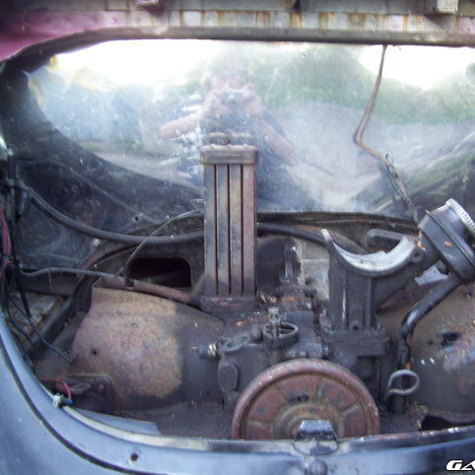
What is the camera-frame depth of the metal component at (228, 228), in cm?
96.1
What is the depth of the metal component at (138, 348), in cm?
92.0
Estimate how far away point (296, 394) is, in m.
0.76
